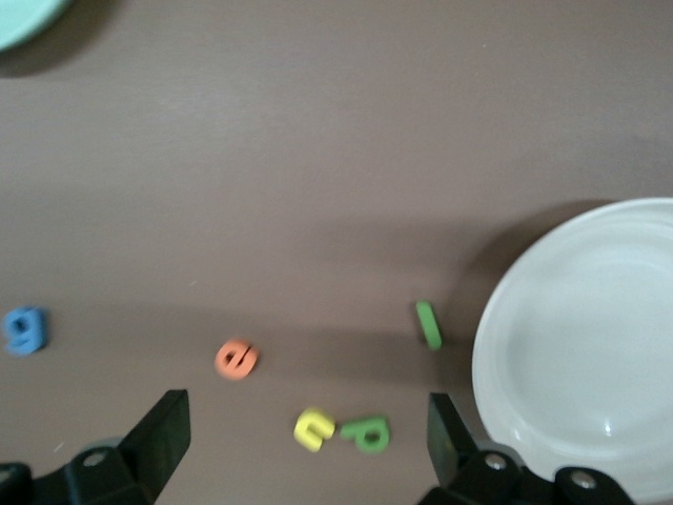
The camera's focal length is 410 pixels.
The estimated depth of the beige plate at x=573, y=347 from the camera is 10.5 inches.
In this image, the depth of the spot at x=487, y=174 is roughly 10.0 inches.
From the lens, the spot at x=487, y=256 is about 10.3 inches away.
The spot at x=363, y=182 appears at a camera distance of 10.1 inches.
Straight-line distance, the beige plate at x=573, y=347 to the spot at x=42, y=186: 14.4 inches.
Looking through the camera, the spot at x=396, y=365 is about 11.0 inches away.
